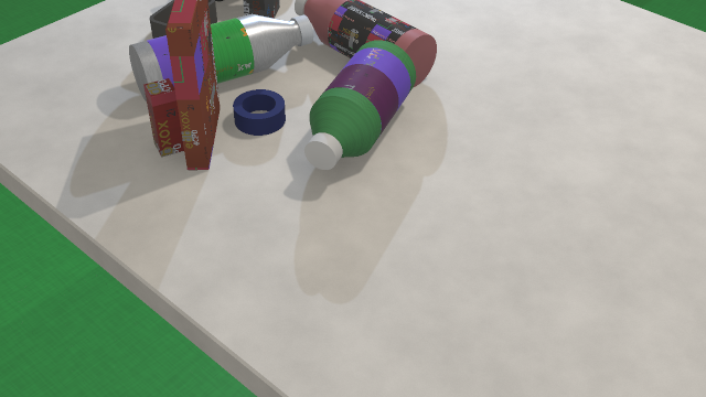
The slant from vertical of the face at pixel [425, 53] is 0 degrees.
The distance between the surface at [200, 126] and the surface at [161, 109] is 4.2 centimetres.
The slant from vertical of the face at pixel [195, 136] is 0 degrees.
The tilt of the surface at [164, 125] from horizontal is 90 degrees.
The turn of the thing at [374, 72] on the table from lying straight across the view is 66 degrees.
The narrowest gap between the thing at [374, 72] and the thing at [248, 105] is 3.8 centimetres.
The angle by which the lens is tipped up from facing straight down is 49 degrees.
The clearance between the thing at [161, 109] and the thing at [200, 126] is 0.5 centimetres.
